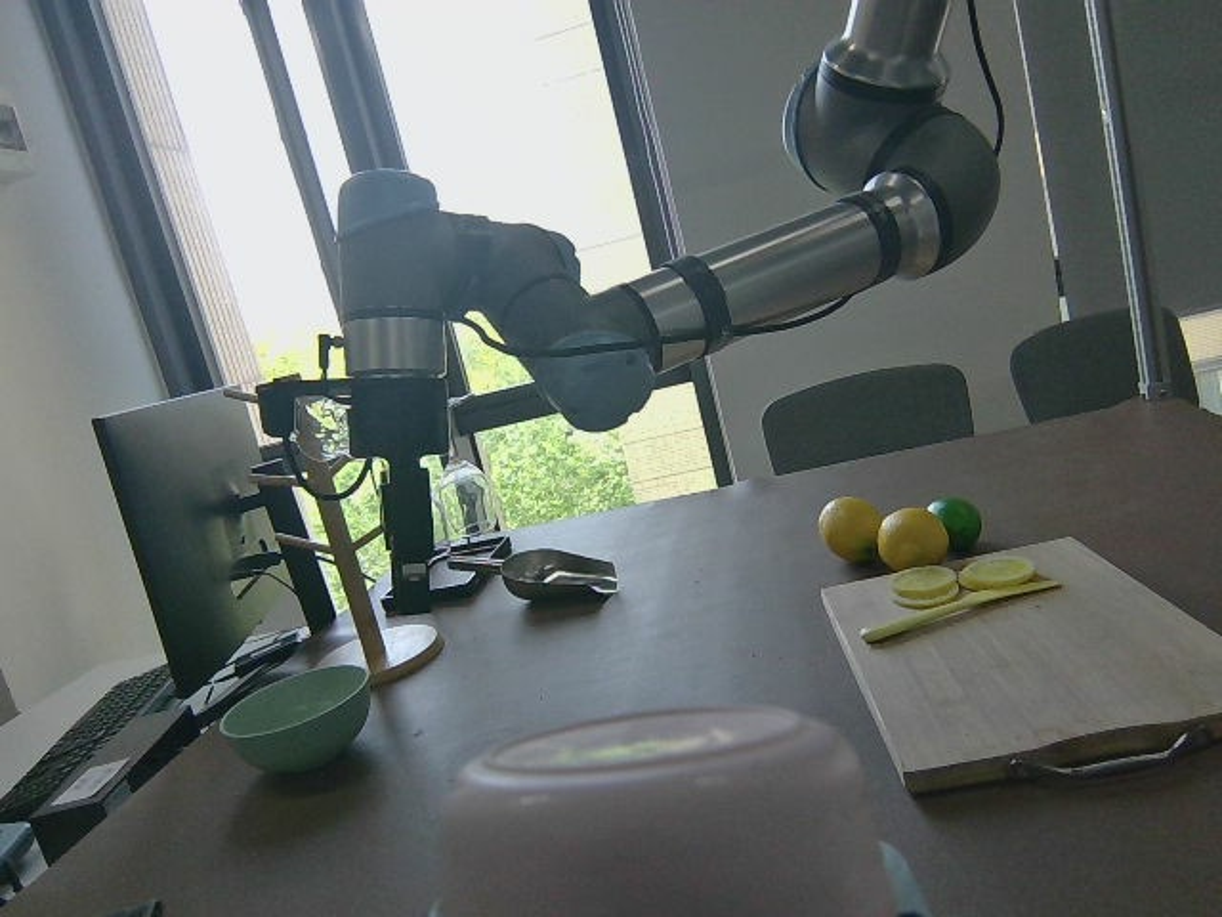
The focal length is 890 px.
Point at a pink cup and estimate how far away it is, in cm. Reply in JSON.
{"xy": [659, 805], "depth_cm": 8.2}
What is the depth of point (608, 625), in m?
0.96
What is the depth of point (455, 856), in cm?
8.5
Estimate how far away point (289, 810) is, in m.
0.73
